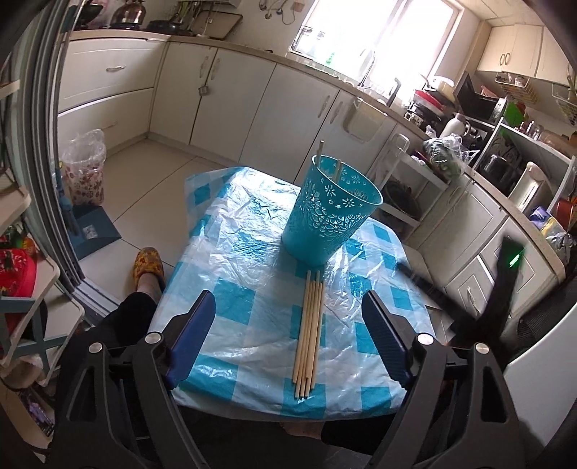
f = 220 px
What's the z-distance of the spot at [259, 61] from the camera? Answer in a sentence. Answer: The spot at [259, 61] sits 95.2 cm from the camera.
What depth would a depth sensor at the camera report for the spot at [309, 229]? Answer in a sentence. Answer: Looking through the camera, the spot at [309, 229] is about 35.1 cm away.
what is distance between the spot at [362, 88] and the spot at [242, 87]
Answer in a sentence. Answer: A straight line from the spot at [362, 88] to the spot at [242, 87] would be 87.3 cm long.
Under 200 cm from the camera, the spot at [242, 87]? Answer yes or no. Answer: yes
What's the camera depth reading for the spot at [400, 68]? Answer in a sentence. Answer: The image puts the spot at [400, 68] at a depth of 124.5 cm.
